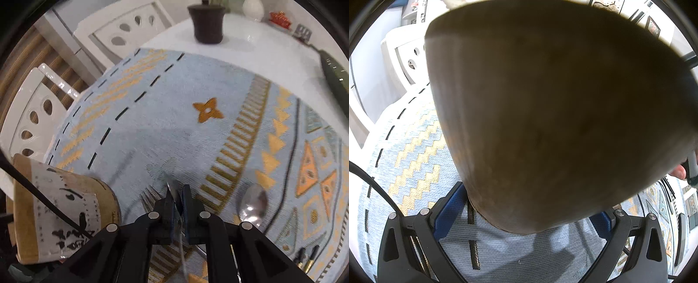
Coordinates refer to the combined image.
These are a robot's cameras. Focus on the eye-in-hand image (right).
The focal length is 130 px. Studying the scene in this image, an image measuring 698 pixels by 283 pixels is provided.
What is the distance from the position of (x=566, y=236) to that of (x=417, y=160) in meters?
0.169

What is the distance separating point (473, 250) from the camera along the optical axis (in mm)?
78

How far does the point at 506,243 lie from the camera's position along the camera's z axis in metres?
0.088

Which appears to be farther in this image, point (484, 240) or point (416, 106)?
point (416, 106)

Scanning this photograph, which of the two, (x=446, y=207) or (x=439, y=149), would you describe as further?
(x=439, y=149)

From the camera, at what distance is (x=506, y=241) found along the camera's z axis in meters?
0.089

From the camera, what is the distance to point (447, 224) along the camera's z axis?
0.070 metres

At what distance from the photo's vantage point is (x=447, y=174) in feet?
0.377

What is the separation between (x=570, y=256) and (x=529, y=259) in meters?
0.039

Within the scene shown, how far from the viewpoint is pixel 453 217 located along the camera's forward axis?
80 mm

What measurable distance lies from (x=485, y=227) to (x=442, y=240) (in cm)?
4.0

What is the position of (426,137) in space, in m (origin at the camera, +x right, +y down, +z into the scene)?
(-0.114, -0.010, 0.132)

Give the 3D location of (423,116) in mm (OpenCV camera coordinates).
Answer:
(-139, -42, 150)

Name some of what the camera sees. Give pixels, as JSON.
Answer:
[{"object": "holder cup", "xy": [545, 108]}]

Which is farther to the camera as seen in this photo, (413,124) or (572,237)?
(413,124)

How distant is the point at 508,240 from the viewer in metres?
0.091

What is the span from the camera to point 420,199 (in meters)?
0.090

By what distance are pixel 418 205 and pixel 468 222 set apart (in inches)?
2.01
